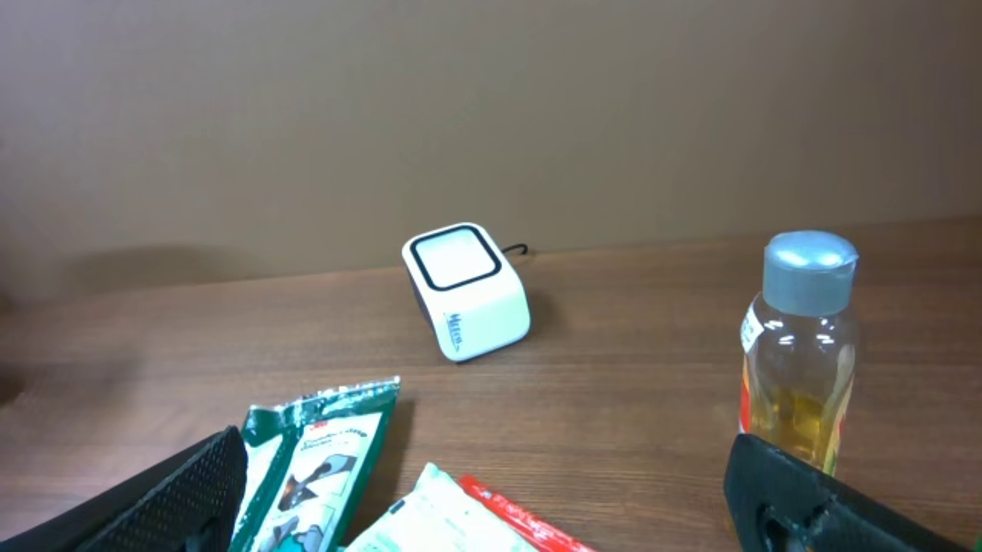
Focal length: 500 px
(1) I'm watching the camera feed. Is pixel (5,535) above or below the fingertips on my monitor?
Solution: In the picture, pixel (5,535) is below the fingertips.
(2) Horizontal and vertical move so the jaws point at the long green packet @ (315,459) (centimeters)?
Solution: Roughly 11.5 centimetres left and 17.8 centimetres down.
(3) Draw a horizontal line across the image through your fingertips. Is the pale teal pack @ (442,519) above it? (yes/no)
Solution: No.
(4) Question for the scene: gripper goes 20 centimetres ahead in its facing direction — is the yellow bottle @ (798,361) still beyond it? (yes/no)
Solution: No.
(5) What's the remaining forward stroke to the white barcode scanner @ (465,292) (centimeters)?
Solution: 32.4 centimetres in the pointing direction.
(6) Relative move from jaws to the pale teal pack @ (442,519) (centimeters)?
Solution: Estimate: 2.5 centimetres left, 16.6 centimetres down and 12.2 centimetres forward.
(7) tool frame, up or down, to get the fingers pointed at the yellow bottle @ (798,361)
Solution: For pointing at the yellow bottle @ (798,361), the required vertical shift in the gripper's frame is down.
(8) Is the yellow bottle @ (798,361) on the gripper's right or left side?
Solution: That's right.
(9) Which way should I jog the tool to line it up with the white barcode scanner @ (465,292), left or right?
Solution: Left!
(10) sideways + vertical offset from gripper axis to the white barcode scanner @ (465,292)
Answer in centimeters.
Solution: The sideways and vertical offset from the gripper's axis to the white barcode scanner @ (465,292) is 2.0 centimetres left and 12.6 centimetres down.
